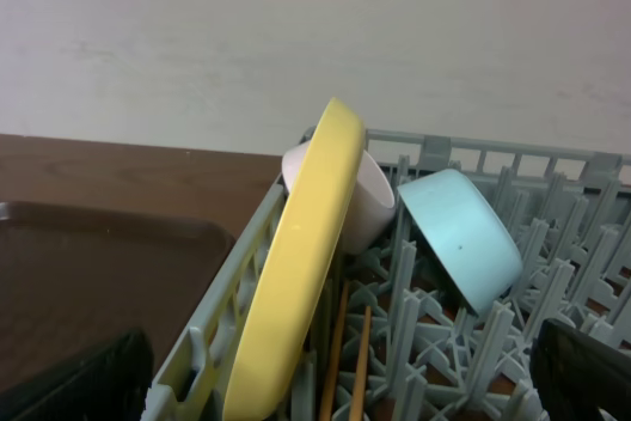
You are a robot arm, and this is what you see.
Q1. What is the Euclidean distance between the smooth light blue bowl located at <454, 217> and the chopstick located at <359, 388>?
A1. 12.8 cm.

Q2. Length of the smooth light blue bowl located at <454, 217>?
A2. 10.0 cm.

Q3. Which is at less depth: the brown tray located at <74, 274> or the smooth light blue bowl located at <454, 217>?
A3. The smooth light blue bowl.

